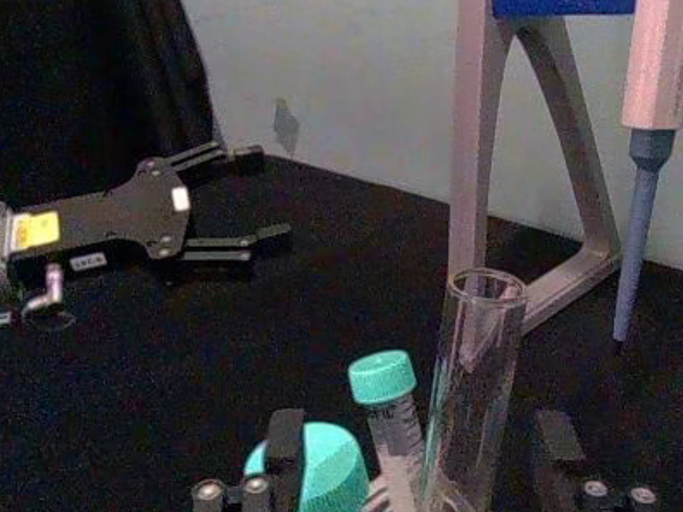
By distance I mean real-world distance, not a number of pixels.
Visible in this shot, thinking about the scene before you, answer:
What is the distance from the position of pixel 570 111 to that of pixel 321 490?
31.2 centimetres

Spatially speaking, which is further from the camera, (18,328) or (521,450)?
(18,328)

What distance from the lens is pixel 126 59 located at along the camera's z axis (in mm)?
960

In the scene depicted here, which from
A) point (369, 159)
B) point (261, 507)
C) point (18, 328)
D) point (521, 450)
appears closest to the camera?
point (261, 507)

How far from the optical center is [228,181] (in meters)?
0.855

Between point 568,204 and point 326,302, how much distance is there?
0.211 metres

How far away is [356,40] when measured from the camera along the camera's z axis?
676 mm

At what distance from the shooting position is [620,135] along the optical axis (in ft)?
1.538

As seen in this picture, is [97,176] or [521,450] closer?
[521,450]

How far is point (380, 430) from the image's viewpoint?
23.3 centimetres

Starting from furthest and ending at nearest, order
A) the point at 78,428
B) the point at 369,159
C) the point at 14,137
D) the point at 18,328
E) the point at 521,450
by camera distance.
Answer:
1. the point at 14,137
2. the point at 369,159
3. the point at 18,328
4. the point at 78,428
5. the point at 521,450

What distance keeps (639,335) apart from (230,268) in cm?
25.0

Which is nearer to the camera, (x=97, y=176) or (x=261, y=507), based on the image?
(x=261, y=507)

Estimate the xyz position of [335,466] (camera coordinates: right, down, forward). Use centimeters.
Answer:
(-0.1, 6.0, 19.8)

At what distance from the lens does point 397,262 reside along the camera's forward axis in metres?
0.568

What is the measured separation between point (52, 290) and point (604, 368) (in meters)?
0.309

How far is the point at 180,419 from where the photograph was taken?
0.435m

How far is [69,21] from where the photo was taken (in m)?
0.923

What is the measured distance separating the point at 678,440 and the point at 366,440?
162 mm

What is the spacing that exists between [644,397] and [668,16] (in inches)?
8.26

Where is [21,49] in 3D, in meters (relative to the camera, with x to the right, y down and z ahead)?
(-0.415, -0.271, 0.897)

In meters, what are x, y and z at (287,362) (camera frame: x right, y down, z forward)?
(-0.036, 0.072, 0.468)

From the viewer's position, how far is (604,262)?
0.474m
